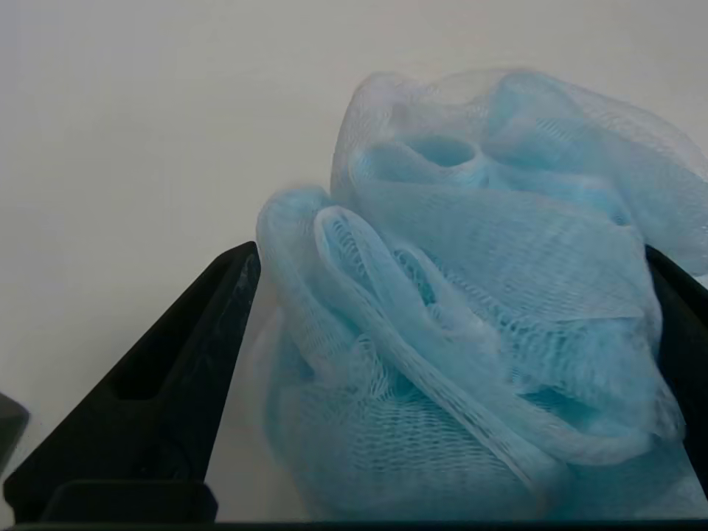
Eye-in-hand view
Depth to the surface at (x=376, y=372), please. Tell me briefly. Relative to the camera, the surface at (x=376, y=372) sits at a depth of 89 millimeters.
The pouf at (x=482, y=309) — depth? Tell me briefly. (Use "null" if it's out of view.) From the viewpoint of this photo, the pouf at (x=482, y=309) is 88 millimeters away.
